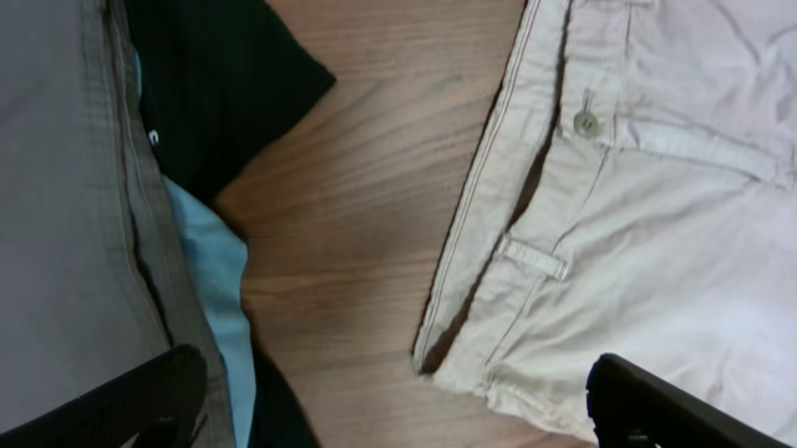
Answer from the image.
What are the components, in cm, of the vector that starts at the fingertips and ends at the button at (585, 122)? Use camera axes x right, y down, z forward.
(13.2, -10.6, 18.9)
